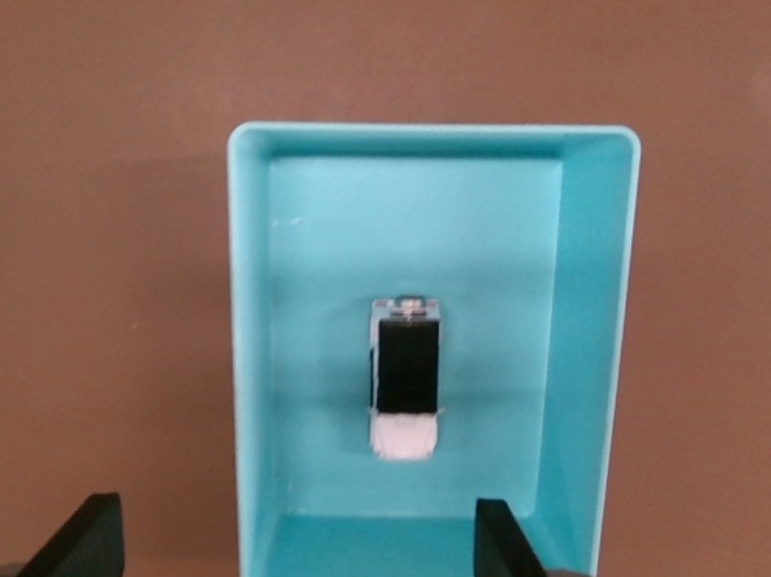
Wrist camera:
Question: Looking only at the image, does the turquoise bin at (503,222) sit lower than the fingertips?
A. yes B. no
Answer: B

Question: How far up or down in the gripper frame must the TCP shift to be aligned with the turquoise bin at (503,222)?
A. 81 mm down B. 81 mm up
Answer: B

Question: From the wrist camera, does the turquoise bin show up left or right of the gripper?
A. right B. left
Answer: A

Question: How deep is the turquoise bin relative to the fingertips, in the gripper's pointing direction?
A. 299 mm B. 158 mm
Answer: A

